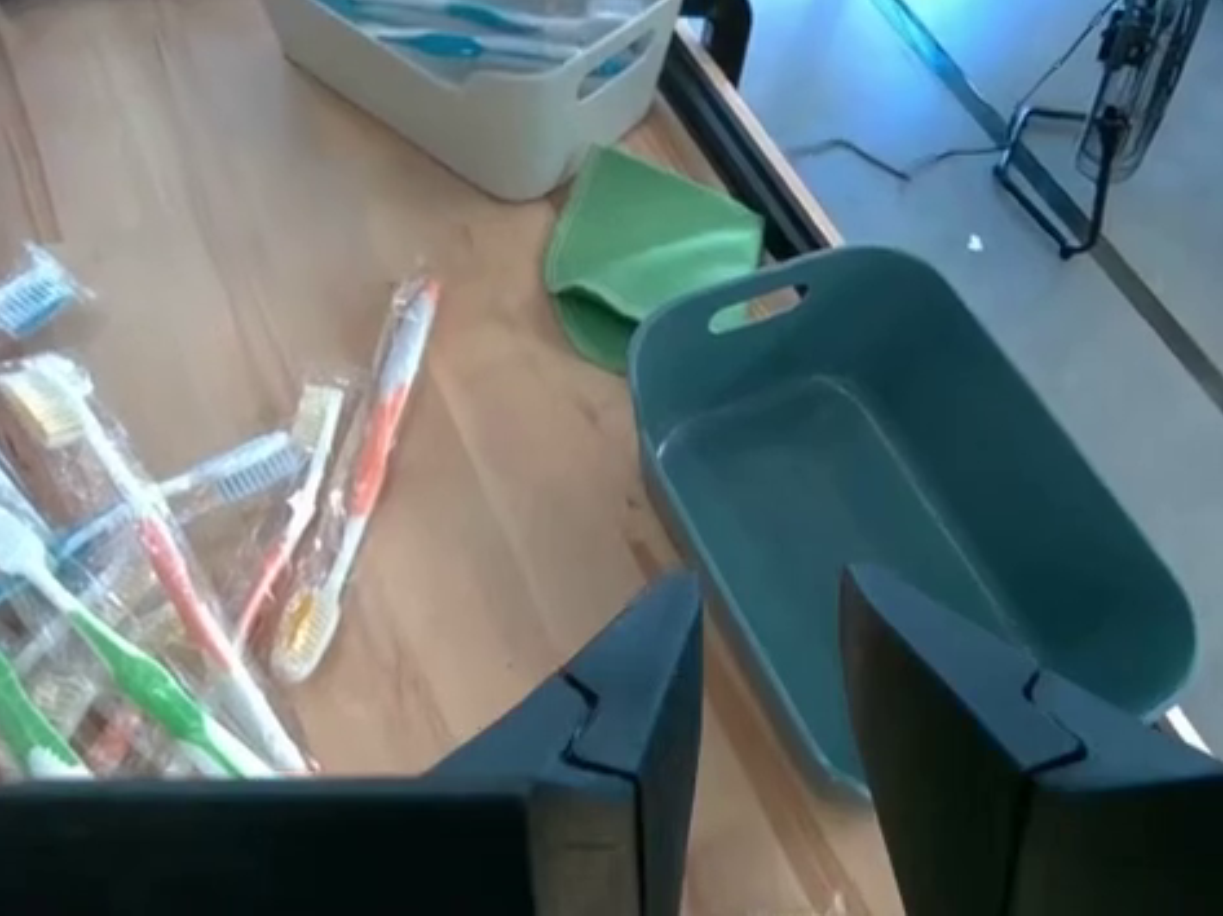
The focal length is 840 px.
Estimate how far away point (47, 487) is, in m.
0.29
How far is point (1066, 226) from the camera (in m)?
1.78
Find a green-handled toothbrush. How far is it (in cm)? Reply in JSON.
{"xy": [6, 542], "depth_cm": 26.4}
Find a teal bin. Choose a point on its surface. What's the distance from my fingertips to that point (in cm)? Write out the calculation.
Where the fingertips would meet: at (784, 594), depth ≈ 10.9 cm
Teal bin: at (851, 438), depth ≈ 38.8 cm
Ahead = object depth - fingertip depth = 38.8 - 10.9 = 27.9 cm
Right of the fingertips ≈ 5.8 cm
Down from the fingertips ≈ -2.5 cm
Distance = √(ahead² + right² + down²) = √(27.9² + 5.8² + (-2.5)²) = 28.6 cm
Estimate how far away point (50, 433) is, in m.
0.27
